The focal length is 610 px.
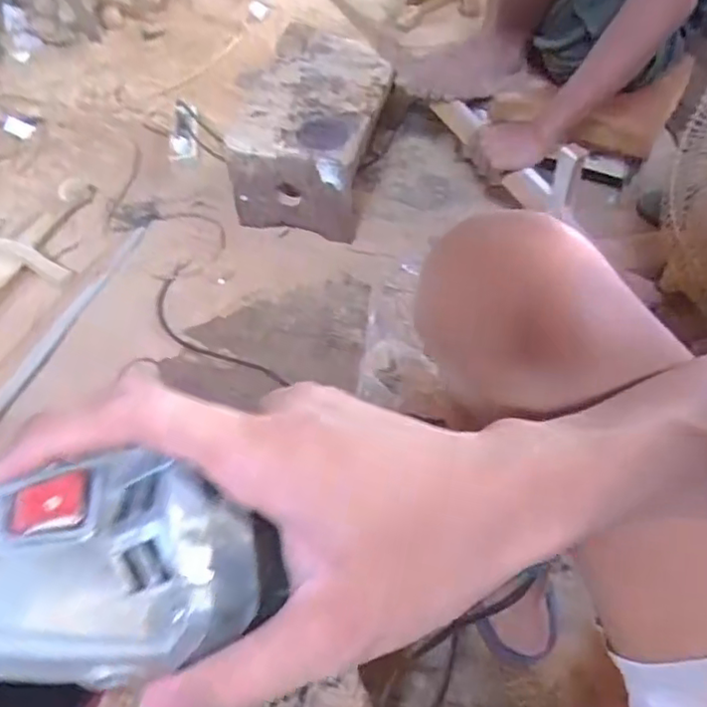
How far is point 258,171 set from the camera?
3.414 feet

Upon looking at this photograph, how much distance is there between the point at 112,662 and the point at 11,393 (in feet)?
2.942

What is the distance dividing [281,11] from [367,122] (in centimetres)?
94.3

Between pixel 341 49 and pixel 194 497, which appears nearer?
pixel 194 497

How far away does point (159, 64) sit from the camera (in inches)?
59.09

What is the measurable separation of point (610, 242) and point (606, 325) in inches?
33.14

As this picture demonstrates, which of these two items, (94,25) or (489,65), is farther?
(94,25)

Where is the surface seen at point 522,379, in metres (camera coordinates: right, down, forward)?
(0.085, 0.013, 0.310)

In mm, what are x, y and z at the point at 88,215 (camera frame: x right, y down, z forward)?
(-516, -269, 1171)

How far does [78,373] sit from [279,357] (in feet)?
1.044

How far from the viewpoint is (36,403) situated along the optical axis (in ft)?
3.045

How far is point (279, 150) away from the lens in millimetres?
994

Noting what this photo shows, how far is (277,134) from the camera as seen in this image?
1.027 metres

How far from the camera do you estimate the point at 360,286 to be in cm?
106.8

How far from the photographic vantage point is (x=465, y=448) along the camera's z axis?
8.98 inches

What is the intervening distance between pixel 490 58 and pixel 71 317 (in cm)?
86.5

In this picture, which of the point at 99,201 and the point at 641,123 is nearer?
the point at 641,123

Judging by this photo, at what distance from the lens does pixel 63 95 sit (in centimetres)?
144.0

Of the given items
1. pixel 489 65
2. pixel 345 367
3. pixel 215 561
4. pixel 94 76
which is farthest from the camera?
pixel 94 76

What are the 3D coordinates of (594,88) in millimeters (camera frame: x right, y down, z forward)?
(412, -455, 1039)

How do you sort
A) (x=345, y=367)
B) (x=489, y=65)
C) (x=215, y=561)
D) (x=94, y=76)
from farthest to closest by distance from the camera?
(x=94, y=76) > (x=489, y=65) > (x=345, y=367) > (x=215, y=561)

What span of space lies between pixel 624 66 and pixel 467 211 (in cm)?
35.4

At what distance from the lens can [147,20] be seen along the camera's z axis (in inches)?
65.83
